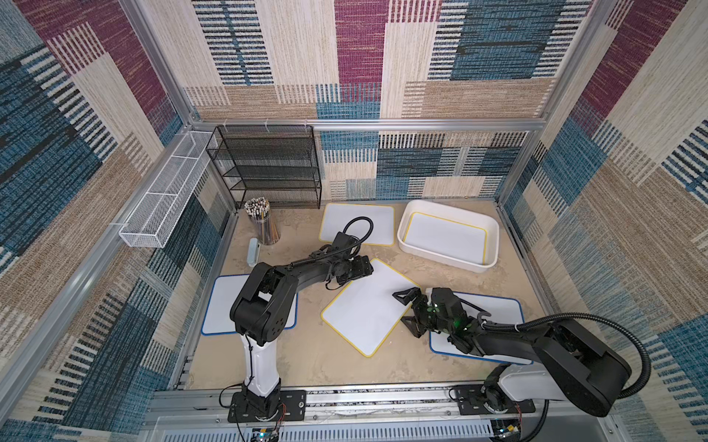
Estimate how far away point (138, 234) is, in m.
0.688
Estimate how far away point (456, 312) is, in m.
0.691
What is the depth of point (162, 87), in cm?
83.1
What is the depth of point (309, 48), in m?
0.785
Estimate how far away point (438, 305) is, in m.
0.698
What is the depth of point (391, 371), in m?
0.805
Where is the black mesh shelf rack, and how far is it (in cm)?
(277, 163), 111.5 cm
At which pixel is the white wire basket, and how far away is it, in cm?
(150, 224), 71.5 cm
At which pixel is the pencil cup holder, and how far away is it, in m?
(257, 209), 0.959 m
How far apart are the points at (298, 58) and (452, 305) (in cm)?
80.0
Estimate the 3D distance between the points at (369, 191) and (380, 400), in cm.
79.1
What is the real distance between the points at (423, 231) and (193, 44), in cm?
95.1
